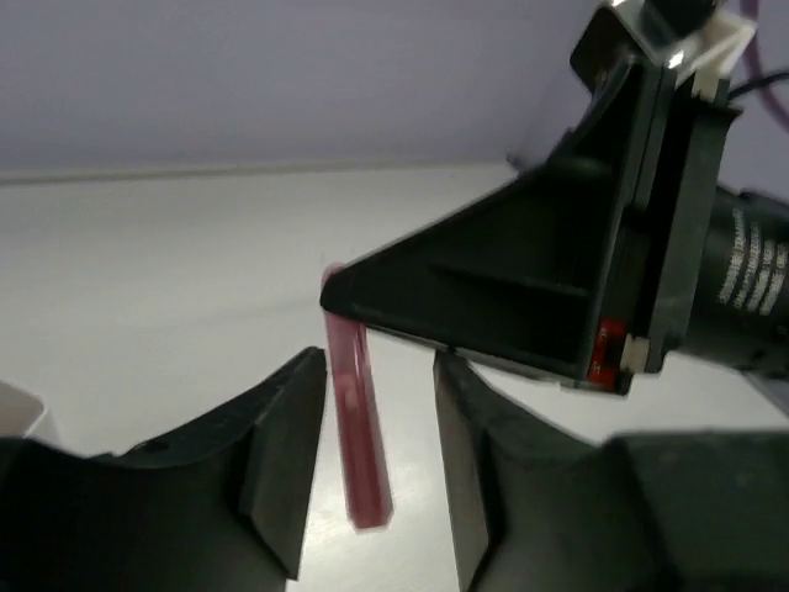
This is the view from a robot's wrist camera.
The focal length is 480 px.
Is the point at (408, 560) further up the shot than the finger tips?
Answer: no
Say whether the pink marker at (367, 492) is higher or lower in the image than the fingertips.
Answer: lower
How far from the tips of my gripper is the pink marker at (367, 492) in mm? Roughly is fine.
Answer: 40
